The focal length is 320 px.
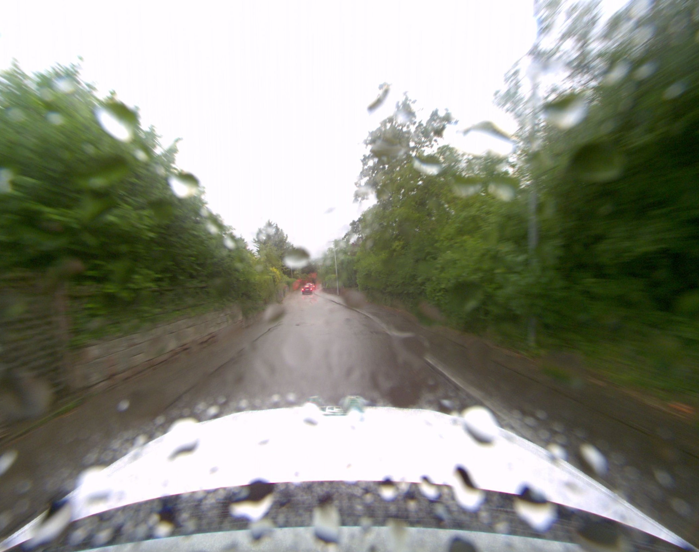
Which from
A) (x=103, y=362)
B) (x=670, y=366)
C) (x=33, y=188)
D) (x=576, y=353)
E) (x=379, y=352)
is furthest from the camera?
(x=379, y=352)

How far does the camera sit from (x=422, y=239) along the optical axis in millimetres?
11114

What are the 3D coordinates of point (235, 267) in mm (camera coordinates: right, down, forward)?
(-4064, -269, 11232)

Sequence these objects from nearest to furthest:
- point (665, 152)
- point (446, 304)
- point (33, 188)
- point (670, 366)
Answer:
point (665, 152) < point (670, 366) < point (33, 188) < point (446, 304)

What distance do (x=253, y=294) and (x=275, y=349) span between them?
6.59 metres

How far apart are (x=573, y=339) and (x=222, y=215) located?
9294mm

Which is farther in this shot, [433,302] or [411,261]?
[411,261]

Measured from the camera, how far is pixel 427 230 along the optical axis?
12433 millimetres

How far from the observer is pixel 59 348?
12.9ft

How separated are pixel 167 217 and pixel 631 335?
7.77 metres

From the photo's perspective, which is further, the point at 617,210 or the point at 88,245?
the point at 88,245

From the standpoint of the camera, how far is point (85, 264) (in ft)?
14.9

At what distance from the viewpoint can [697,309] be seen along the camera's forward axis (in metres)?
3.61

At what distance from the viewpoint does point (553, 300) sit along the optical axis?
5.09m

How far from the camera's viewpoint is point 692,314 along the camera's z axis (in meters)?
3.53

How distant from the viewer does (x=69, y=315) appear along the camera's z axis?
406 centimetres

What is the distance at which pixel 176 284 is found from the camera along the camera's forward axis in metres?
7.16

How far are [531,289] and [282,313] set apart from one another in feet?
53.0

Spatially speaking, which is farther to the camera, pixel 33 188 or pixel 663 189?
pixel 33 188

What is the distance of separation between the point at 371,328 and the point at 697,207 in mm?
8575

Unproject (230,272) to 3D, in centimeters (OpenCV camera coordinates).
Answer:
(-380, -11, 1008)

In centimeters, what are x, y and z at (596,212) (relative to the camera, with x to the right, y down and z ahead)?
(315, -79, 442)

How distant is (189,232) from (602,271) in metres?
7.18
